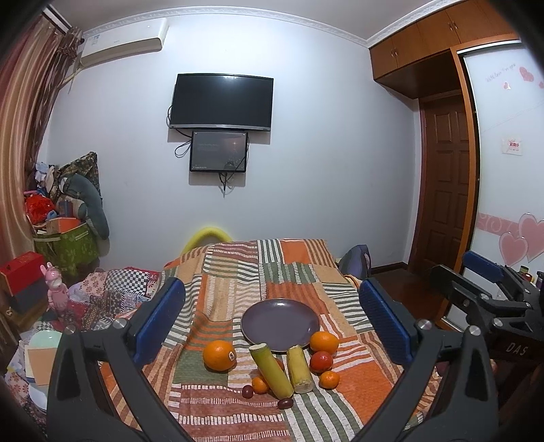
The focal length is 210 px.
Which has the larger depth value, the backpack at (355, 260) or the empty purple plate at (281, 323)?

The backpack.

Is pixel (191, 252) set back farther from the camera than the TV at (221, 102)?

No.

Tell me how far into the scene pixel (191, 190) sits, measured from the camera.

1.42m.

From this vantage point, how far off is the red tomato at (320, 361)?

0.32m.

